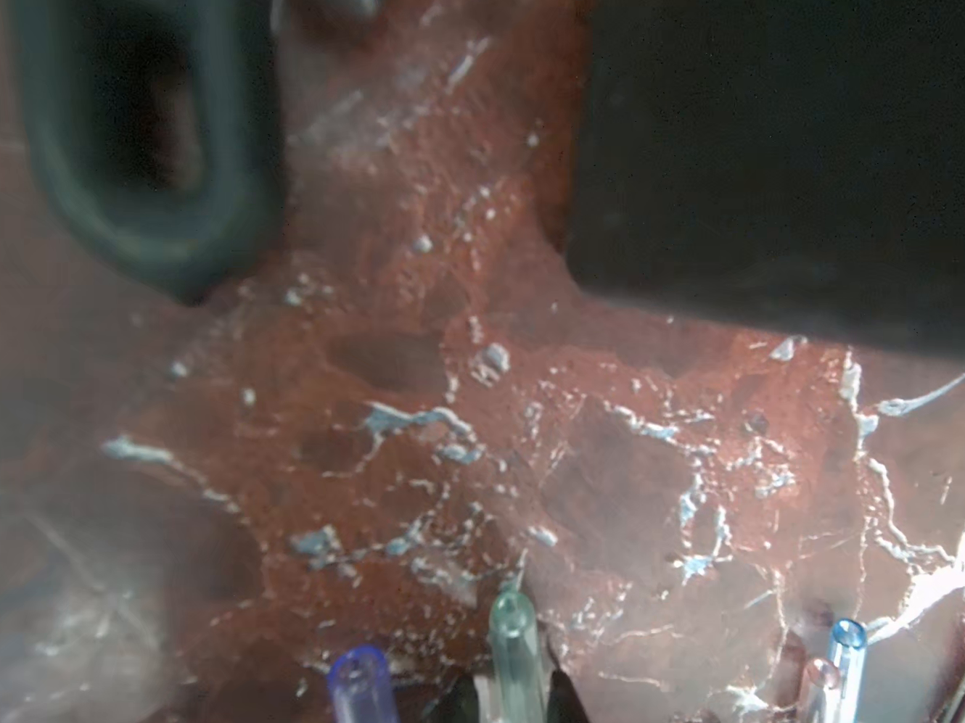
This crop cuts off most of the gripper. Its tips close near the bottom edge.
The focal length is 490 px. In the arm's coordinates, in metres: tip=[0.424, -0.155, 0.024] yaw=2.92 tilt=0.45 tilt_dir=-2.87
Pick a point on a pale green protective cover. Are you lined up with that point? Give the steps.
Pale green protective cover: pixel (516, 707)
Where the gripper would land: (508, 689)
Gap right in the image: about 0.002 m
Gap up in the image: about -0.005 m
Image right, in the arm's axes = (cos(yaw), sin(yaw)) = (cos(2.92), sin(2.92)) = (-0.976, 0.220)
Image up, in the arm's axes = (-sin(yaw), cos(yaw)) = (-0.220, -0.976)
Move = gap right * image right + gap up * image up = 0.002 * (-0.976, 0.220) + (-0.005) * (-0.220, -0.976) = (-0.001, 0.005) m
New position = tip + move = (0.424, -0.155) + (-0.001, 0.005) = (0.423, -0.150) m
Length of the move = sqrt((-0.001)^2 + 0.005^2) = 0.005 m
Lined up (within 0.02 m)? 0.005 < 0.02, so yes
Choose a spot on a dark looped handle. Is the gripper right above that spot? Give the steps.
Dark looped handle: pixel (147, 134)
Where the gripper would land: (508, 689)
Gap right in the image: about -0.045 m
Gap up in the image: about 0.088 m
Image right, in the arm's axes = (cos(yaw), sin(yaw)) = (cos(2.92), sin(2.92)) = (-0.976, 0.220)
Image up, in the arm's axes = (-sin(yaw), cos(yaw)) = (-0.220, -0.976)
Move = gap right * image right + gap up * image up = -0.045 * (-0.976, 0.220) + 0.088 * (-0.220, -0.976) = (0.025, -0.096) m
New position = tip + move = (0.424, -0.155) + (0.025, -0.096) = (0.449, -0.251) m
Length of the move = sqrt(0.025^2 + (-0.096)^2) = 0.099 m
Lined up (within 0.02 m)? 0.099 >= 0.02, so no
